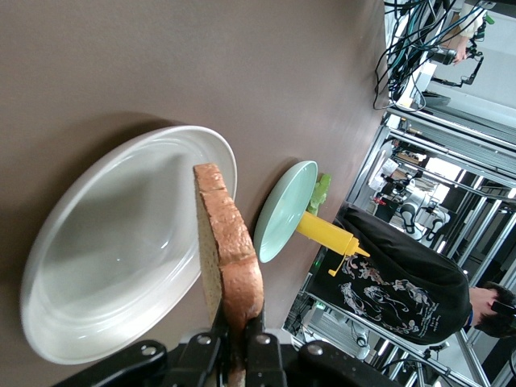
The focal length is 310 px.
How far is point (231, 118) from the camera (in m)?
0.302
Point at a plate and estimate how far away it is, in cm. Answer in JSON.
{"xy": [114, 261], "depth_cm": 23.2}
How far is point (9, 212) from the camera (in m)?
0.160
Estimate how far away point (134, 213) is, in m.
0.229
